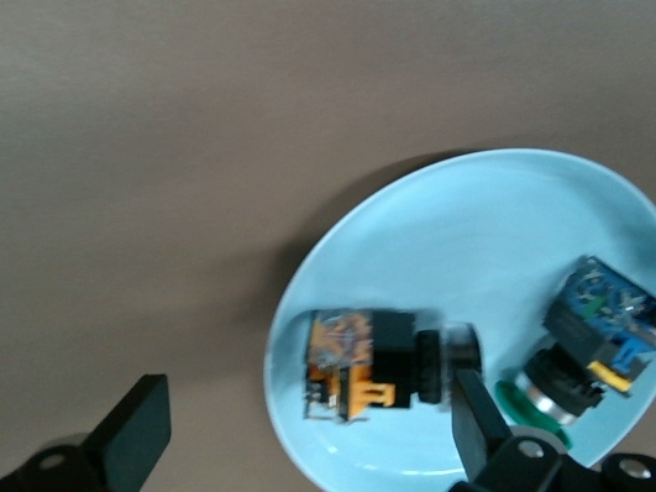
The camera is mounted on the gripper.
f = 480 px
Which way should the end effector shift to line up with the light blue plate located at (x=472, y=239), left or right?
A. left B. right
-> B
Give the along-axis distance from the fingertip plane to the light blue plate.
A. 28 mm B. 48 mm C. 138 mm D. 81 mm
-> B
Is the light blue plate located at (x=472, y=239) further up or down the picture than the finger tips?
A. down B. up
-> B
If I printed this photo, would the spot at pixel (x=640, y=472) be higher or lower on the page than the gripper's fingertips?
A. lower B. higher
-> A
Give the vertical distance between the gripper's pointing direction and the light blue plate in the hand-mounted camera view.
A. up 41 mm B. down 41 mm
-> A
